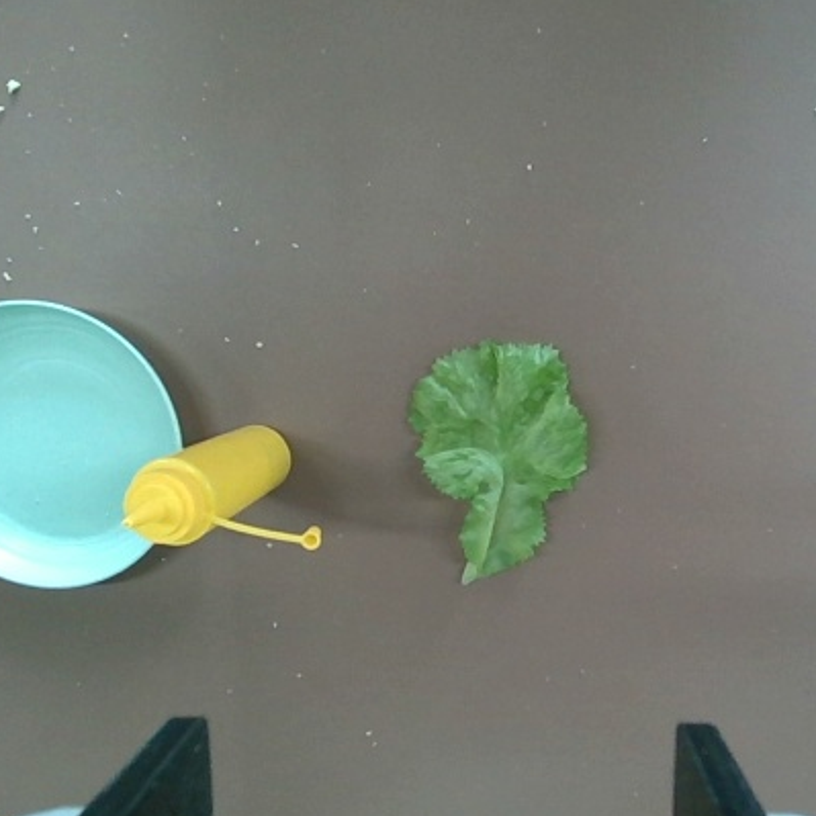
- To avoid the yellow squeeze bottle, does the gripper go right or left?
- right
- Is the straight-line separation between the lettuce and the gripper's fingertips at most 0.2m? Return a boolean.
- false
